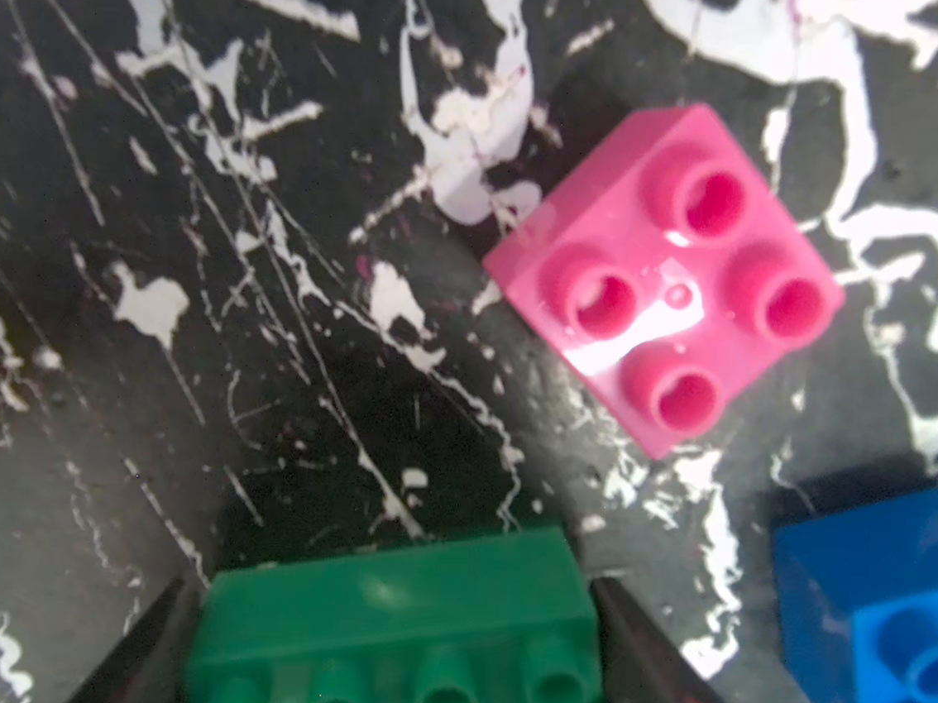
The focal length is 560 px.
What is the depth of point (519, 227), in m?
0.086
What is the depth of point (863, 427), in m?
0.096
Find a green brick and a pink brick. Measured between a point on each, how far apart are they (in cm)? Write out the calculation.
Green brick: pixel (394, 676), depth ≈ 8.3 cm
Pink brick: pixel (665, 274), depth ≈ 6.8 cm
Offset across the image ≈ 6.5 cm
Depth offset = 8.3 - 6.8 = 1.5 cm
Total distance = sqrt(offset across the image^2 + depth offset^2) = sqrt(6.5^2 + 1.5^2) = 6.7 cm
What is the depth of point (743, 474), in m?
0.098
